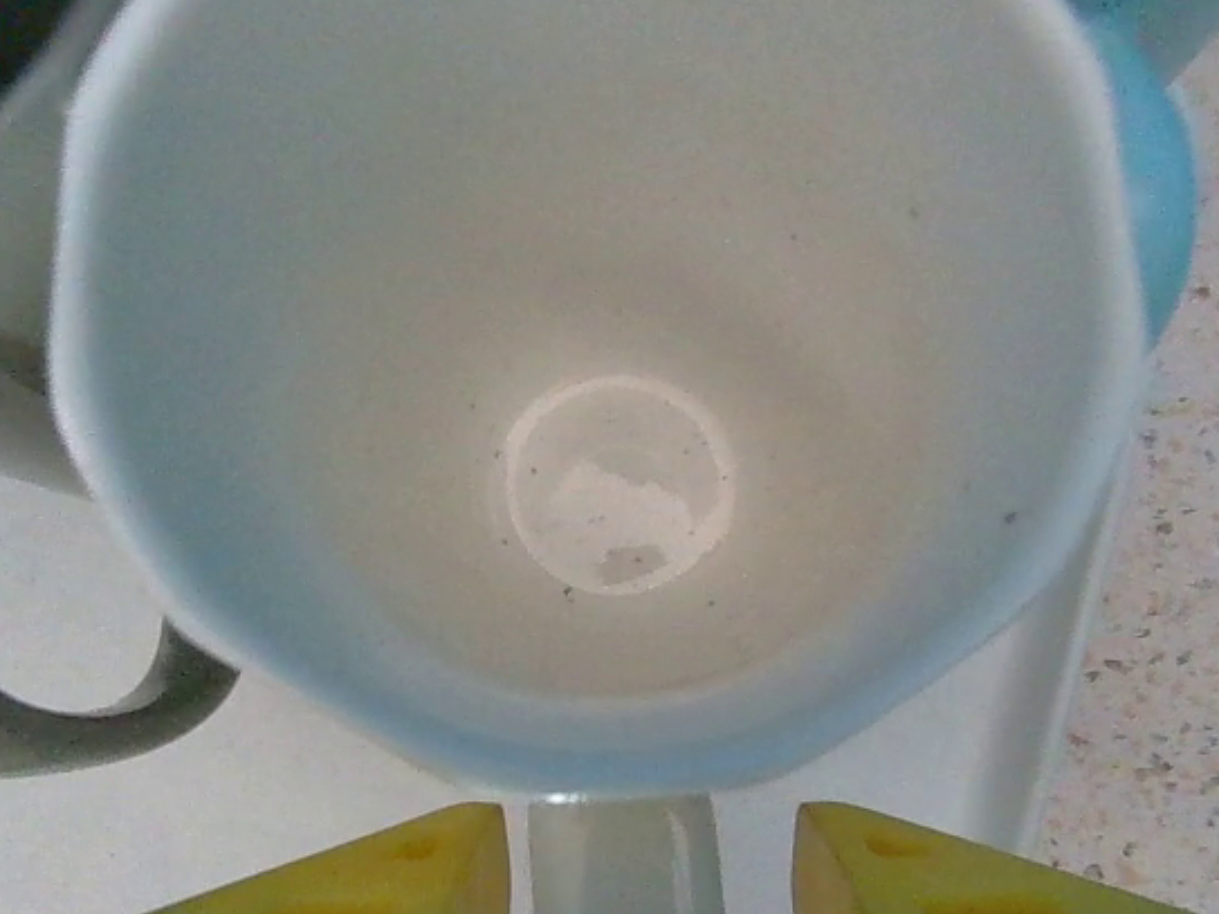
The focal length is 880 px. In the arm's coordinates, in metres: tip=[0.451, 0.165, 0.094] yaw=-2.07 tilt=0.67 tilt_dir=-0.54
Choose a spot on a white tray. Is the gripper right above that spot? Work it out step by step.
White tray: at (30, 865)
Spot straight below the gripper: (639, 788)
Gap right in the picture: about -0.115 m
Gap up in the picture: about -0.013 m
Picture right, in the arm's axes = (cos(yaw), sin(yaw)) = (cos(-2.07), sin(-2.07)) = (-0.479, -0.878)
Picture up, in the arm's axes = (-sin(yaw), cos(yaw)) = (0.878, -0.479)
Move = gap right * picture right + gap up * picture up = -0.115 * (-0.479, -0.878) + (-0.013) * (0.878, -0.479) = (0.044, 0.107) m
Goal = tip + move = (0.451, 0.165) + (0.044, 0.107) = (0.495, 0.272) m
Distance to move = sqrt(0.044^2 + 0.107^2) = 0.116 m
Lined up (within 0.02 m)? 0.116 >= 0.02, so no
